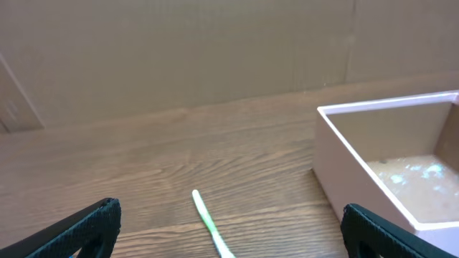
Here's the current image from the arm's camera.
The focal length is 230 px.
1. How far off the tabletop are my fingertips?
The drop is 17 centimeters.
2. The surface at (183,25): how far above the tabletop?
It's 20 centimeters up.
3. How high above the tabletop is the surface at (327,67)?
It's 5 centimeters up.
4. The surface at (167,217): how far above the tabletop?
Its height is 0 centimeters.
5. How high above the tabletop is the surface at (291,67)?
Its height is 7 centimeters.
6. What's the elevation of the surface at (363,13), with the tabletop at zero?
It's 17 centimeters up.
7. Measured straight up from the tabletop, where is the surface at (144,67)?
It's 12 centimeters up.
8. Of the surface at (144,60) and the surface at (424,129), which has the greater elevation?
It's the surface at (144,60).
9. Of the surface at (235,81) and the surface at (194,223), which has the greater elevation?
The surface at (235,81) is higher.
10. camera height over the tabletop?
The camera is at 24 centimeters.
